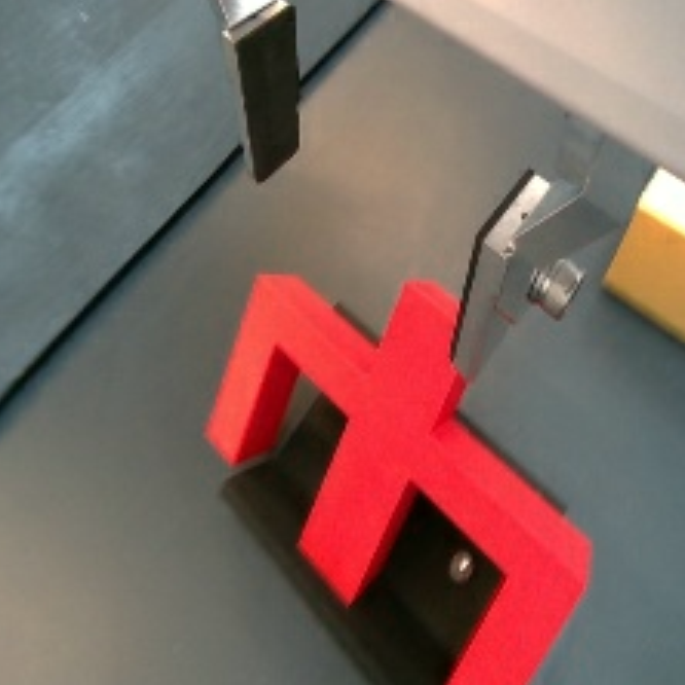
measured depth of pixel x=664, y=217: 9.1 inches
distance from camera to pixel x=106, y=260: 12.0 inches
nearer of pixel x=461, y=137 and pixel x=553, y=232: Pixel x=553, y=232
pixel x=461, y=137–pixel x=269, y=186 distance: 5.4 inches
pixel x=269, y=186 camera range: 13.2 inches
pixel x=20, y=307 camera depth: 11.1 inches
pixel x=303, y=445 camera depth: 10.0 inches
